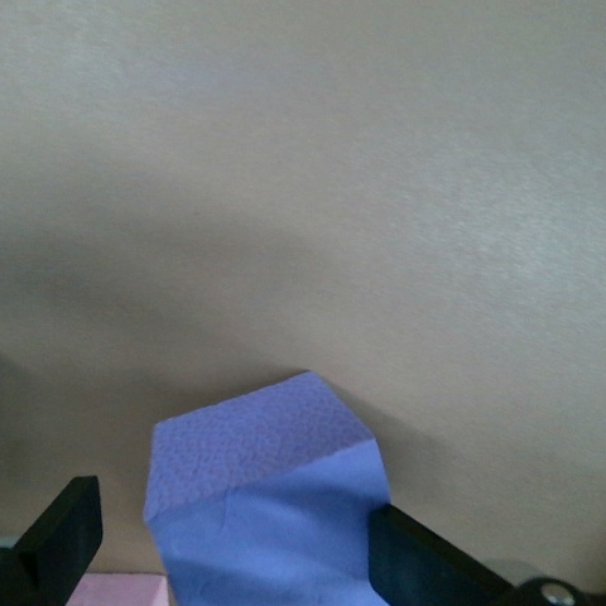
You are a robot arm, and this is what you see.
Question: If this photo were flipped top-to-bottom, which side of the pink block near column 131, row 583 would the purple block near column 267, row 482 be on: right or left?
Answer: right

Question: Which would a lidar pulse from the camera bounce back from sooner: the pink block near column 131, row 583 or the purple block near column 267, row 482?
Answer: the purple block

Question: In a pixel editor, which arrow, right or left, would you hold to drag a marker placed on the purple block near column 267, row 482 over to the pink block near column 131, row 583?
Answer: left

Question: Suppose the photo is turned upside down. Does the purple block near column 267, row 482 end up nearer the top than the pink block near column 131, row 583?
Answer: no

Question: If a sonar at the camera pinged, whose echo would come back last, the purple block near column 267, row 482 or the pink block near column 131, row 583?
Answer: the pink block

